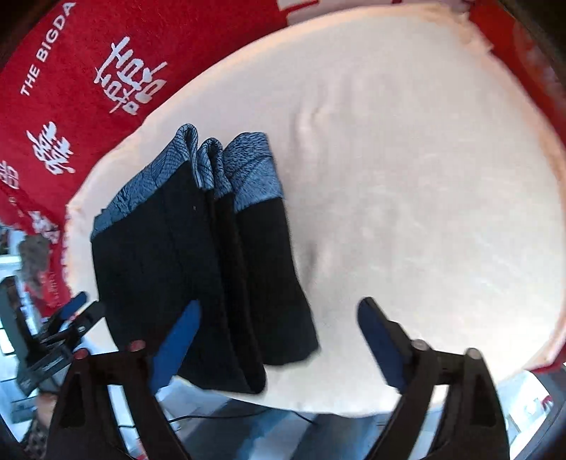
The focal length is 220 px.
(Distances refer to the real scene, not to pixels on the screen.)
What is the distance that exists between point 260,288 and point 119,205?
0.185 metres

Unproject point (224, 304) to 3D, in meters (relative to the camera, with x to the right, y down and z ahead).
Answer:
(-0.034, 0.039, 0.129)

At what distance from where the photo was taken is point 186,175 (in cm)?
13.5

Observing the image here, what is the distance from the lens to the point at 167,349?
7.2 cm

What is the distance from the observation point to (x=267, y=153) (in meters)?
0.161

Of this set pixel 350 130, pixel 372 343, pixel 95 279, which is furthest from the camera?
pixel 95 279

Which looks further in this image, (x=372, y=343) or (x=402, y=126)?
(x=402, y=126)

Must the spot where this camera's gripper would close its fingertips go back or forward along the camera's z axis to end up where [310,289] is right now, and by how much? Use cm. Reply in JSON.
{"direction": "forward", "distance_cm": 4.6}

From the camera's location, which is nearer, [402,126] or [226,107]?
[402,126]

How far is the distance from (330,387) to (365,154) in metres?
0.220

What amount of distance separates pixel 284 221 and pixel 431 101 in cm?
18.3

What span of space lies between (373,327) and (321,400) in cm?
17.1

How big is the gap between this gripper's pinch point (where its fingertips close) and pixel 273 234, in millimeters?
43

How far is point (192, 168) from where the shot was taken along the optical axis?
136mm

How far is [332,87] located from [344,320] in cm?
22.0

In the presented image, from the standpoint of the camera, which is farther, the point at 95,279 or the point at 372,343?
the point at 95,279

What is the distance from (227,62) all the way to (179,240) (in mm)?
267

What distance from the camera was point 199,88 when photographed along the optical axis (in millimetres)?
249

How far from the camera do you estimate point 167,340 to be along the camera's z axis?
7.3cm

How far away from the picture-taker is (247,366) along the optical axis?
12.5 centimetres

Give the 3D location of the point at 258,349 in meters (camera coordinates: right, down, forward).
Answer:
(-0.013, 0.071, 0.131)

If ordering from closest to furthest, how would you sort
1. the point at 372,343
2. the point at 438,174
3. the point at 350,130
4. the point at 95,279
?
the point at 372,343 → the point at 438,174 → the point at 350,130 → the point at 95,279

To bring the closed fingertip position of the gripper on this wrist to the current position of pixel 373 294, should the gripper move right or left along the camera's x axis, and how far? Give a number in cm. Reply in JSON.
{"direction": "right", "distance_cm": 7.4}

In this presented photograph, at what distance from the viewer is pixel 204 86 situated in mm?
246

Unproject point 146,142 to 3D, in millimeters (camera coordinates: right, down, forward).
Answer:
(-238, -180, 314)

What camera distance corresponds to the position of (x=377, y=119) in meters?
0.157

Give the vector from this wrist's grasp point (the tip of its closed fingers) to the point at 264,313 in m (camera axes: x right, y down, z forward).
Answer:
(-0.010, 0.010, 0.006)
